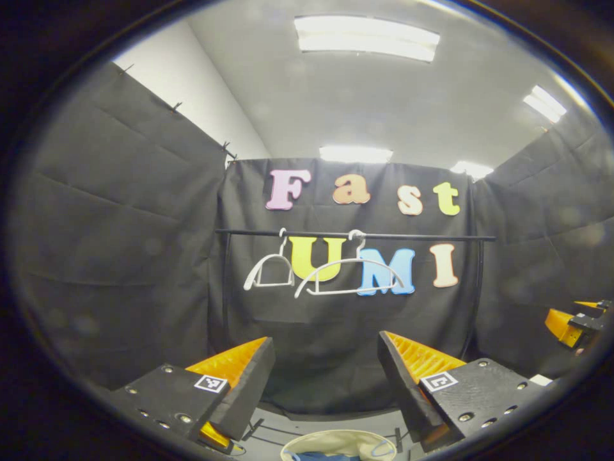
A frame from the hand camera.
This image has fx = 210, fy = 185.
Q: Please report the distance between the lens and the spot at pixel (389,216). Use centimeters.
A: about 121.6 cm
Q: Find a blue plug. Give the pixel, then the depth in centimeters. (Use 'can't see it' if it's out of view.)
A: can't see it
